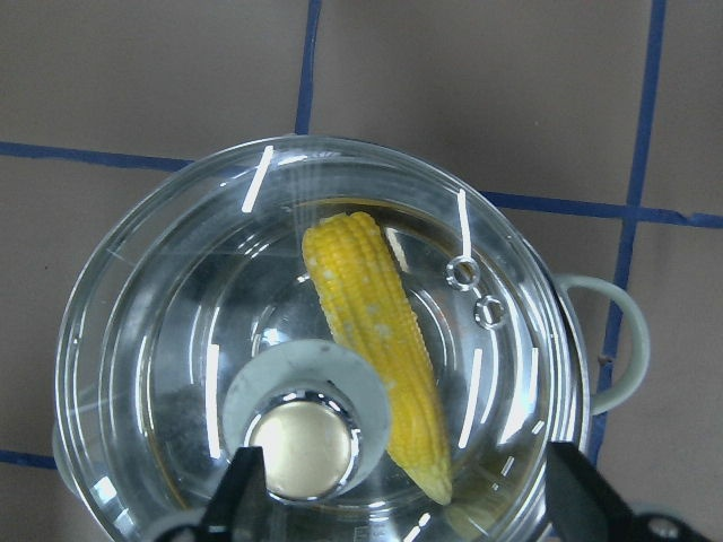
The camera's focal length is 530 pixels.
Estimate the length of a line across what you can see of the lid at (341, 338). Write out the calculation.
Physical size ≈ 23.9 cm
Edges: (60, 338), (567, 338)
Apparent size = 567 − 60 = 507 px
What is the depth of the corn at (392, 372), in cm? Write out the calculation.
Physical size ≈ 18.2 cm
Edges: (331, 217), (444, 503)
Apparent size = √((444 − 331)² + (503 − 217)²) = 308 px
Depth = focal length × physical size / apparent size = 530 × 18.2 / 308 = 31.3 cm
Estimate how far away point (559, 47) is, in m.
0.366
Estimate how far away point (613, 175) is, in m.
0.369
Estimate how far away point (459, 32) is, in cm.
36.9
